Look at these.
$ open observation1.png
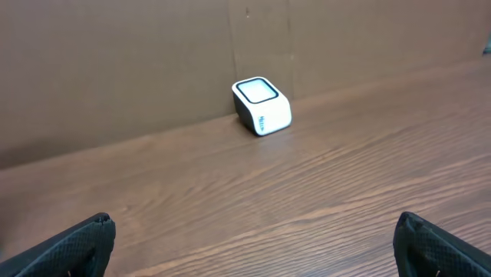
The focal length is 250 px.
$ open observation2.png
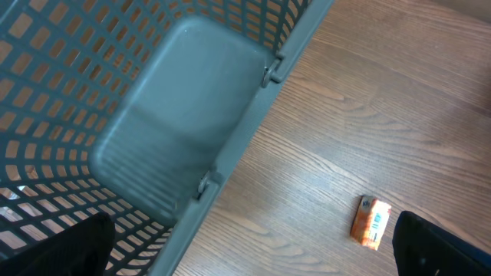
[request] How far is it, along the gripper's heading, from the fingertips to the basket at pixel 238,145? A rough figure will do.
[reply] 4 inches
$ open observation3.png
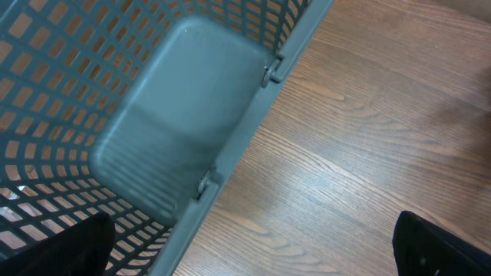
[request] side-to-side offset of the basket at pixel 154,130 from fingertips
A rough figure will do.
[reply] 7 inches left
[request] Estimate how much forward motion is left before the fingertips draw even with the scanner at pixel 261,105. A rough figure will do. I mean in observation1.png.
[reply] 16 inches
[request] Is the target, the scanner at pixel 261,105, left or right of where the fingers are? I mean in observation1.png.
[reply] right
